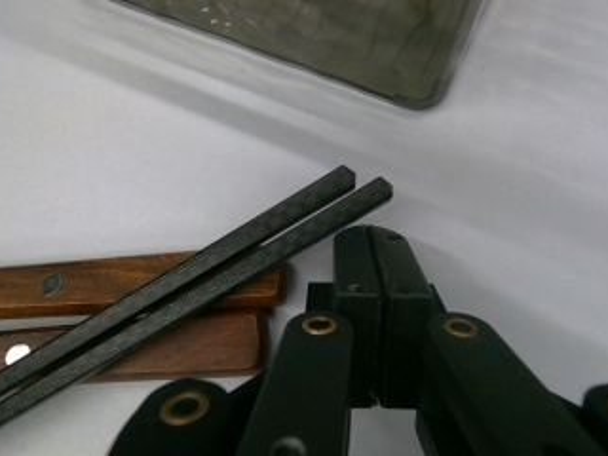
<question>Out of the spot at pixel column 0, row 73 and the spot at pixel column 160, row 170, which one is the farther away?</question>
<answer>It's the spot at pixel column 0, row 73.</answer>
<question>Guess how far the spot at pixel column 268, row 162 is from the lens. In centimetres, please. Roughly is fine.</question>
<answer>Roughly 13 cm.</answer>
<question>Work out how far the spot at pixel column 234, row 25 is from the camera's viewpoint. In centimetres, please. Roughly is fine.</question>
<answer>Looks like 14 cm.</answer>
<question>distance camera the spot at pixel column 487, row 27
In centimetres, please. Roughly is fine.</question>
<answer>About 14 cm.</answer>
<question>Need depth of the spot at pixel column 399, row 114 from the camera. In centimetres, please. Roughly is fine.</question>
<answer>About 13 cm.</answer>
<question>Estimate the real-world distance between the spot at pixel column 268, row 162 and the spot at pixel column 160, row 170. In centimetres, please. Roughly is fine.</question>
<answer>Somewhere around 3 cm.</answer>
<question>distance camera the spot at pixel column 73, row 242
In centimetres, please. Roughly is fine.</question>
<answer>It's roughly 13 cm from the lens.</answer>
